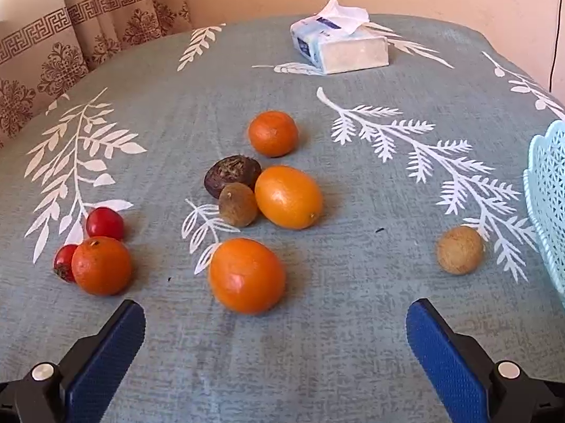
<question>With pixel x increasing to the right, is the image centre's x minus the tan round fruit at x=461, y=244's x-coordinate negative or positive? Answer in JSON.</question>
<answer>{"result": "negative"}</answer>
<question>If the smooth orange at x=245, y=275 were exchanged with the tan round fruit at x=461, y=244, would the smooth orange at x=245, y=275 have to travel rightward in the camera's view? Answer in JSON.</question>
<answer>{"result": "yes"}</answer>
